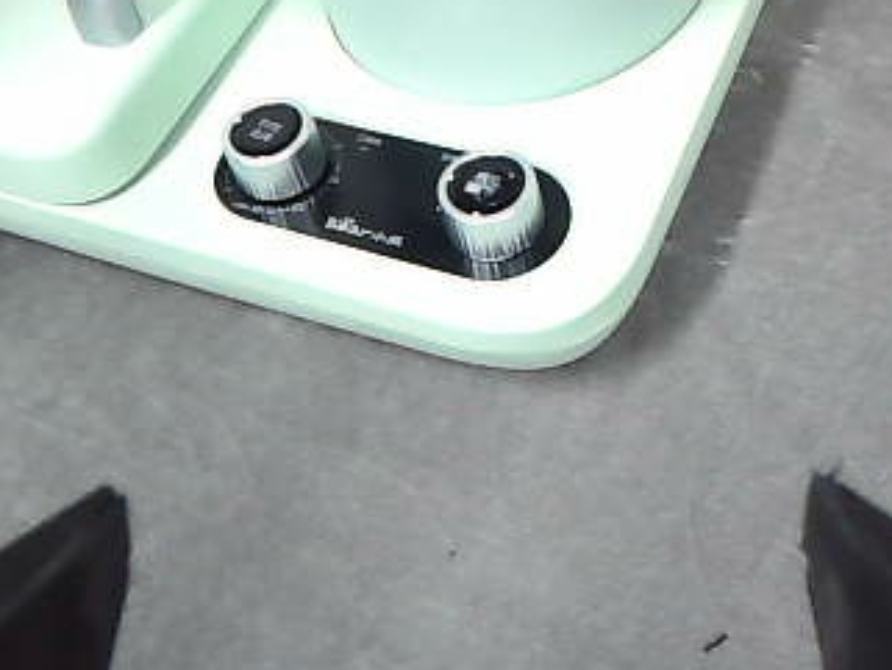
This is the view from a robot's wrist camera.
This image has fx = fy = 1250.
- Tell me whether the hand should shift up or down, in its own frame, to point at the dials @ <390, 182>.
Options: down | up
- down
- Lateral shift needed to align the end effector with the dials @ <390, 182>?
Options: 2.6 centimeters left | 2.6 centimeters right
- 2.6 centimeters left
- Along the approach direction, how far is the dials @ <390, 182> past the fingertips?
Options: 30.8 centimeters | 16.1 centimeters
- 30.8 centimeters
